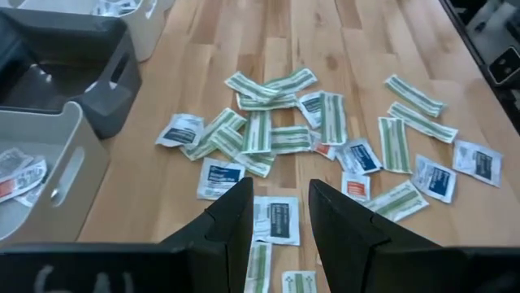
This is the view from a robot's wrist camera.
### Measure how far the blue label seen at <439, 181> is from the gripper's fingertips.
0.294 m.

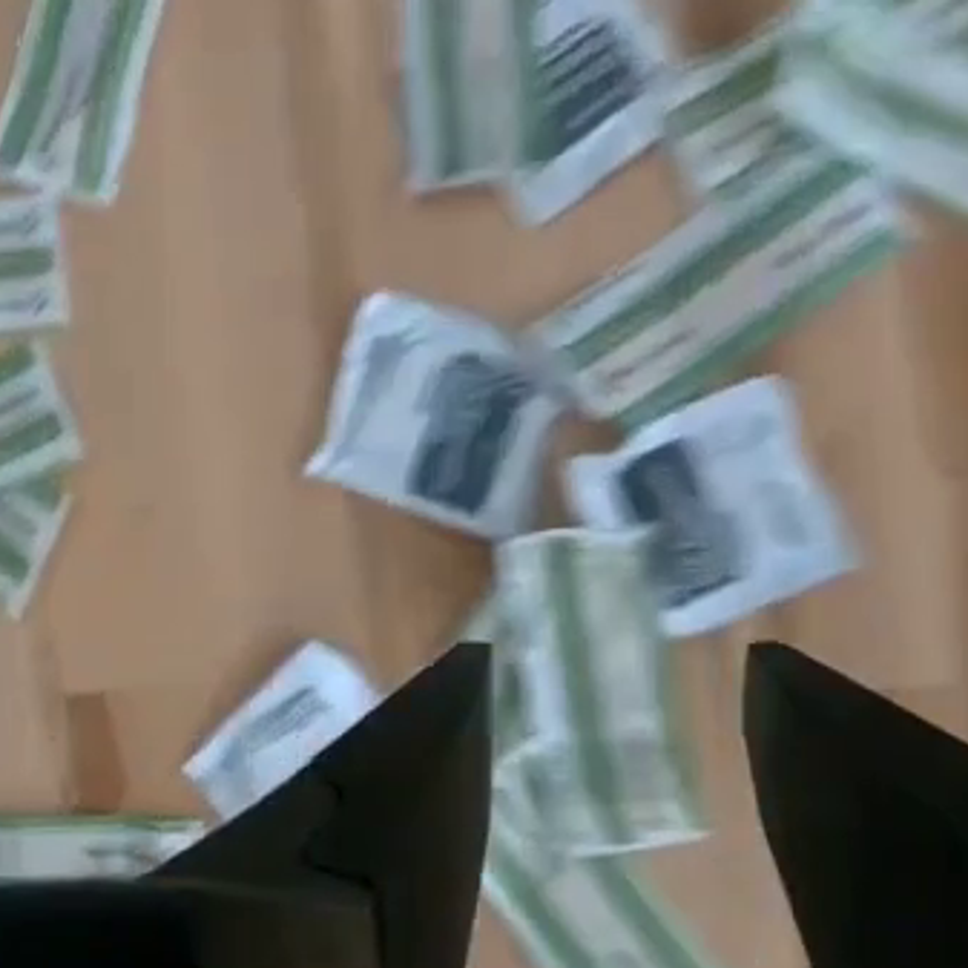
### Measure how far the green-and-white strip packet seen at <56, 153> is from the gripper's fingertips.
0.212 m.

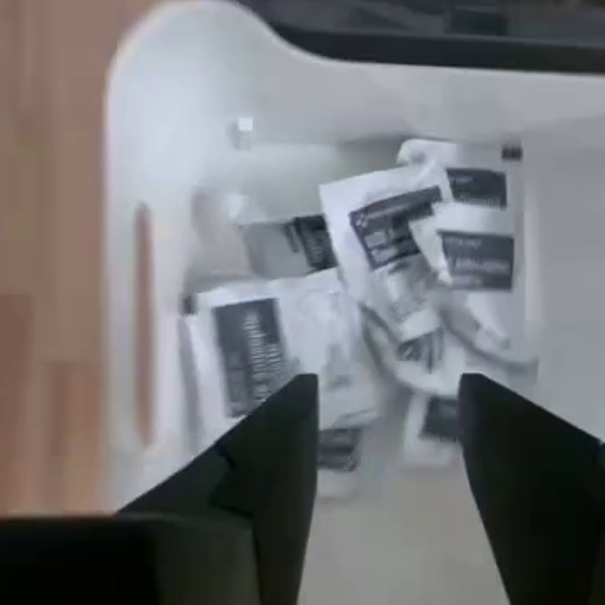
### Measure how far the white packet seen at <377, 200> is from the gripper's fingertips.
0.083 m.

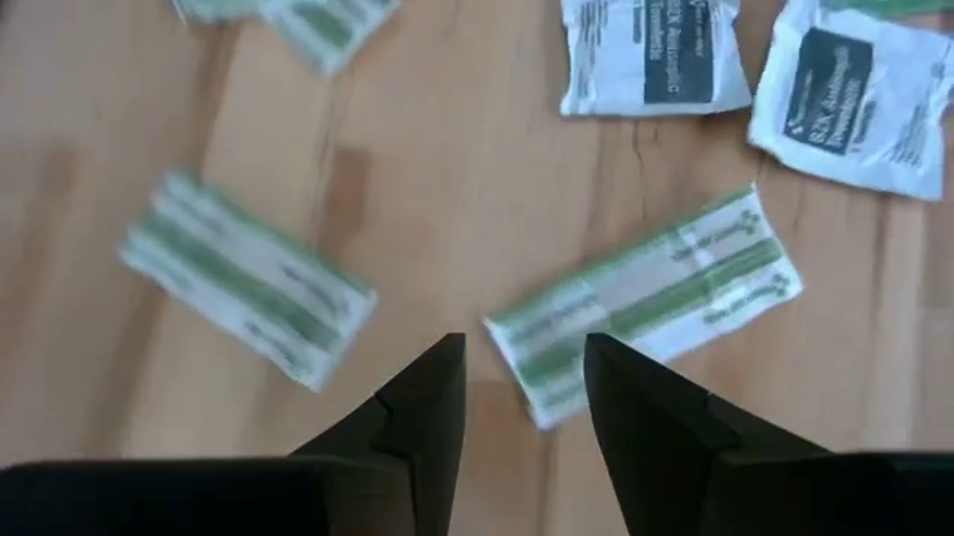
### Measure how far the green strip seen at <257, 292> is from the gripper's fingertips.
0.089 m.

